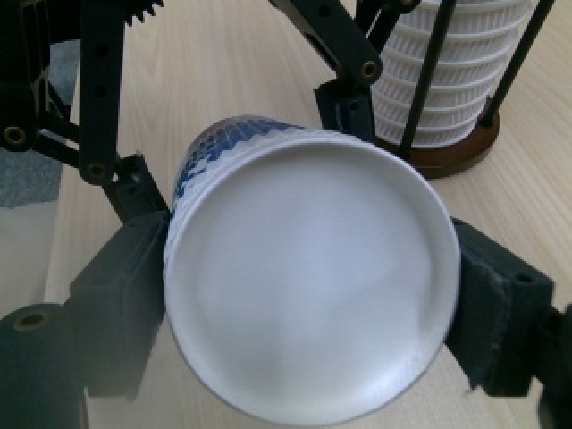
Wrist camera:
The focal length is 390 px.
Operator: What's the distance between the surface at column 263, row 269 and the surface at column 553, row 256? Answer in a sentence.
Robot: I get 8.4 inches.
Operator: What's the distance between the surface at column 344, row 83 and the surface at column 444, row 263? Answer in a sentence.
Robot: I get 2.8 inches.
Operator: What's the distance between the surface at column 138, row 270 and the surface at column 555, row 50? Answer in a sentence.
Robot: I get 14.9 inches.
